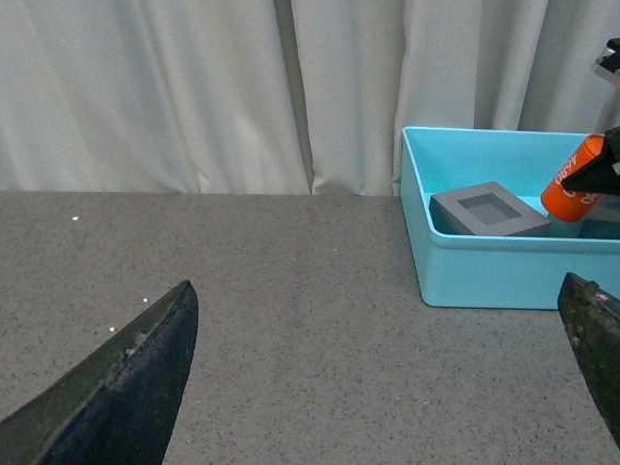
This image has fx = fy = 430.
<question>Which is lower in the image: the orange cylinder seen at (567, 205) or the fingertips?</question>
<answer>the fingertips</answer>
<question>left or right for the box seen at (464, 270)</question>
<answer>right</answer>
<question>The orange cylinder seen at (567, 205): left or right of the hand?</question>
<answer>right</answer>
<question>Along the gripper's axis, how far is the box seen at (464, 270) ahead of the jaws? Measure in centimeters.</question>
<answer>approximately 25.1 cm</answer>
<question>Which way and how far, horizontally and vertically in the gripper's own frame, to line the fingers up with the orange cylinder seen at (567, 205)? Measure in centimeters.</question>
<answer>22.9 cm right / 14.6 cm down</answer>
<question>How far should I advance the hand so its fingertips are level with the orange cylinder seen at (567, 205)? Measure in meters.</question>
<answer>approximately 0.303 m</answer>
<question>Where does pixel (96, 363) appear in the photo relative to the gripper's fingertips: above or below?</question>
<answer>below</answer>
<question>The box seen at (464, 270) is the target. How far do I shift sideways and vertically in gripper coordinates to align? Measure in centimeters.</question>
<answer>11.6 cm right / 18.8 cm down</answer>
